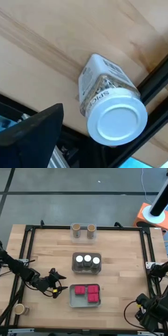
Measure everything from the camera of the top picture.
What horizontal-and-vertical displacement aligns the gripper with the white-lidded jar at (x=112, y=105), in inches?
0.2 in left, then 0.2 in up
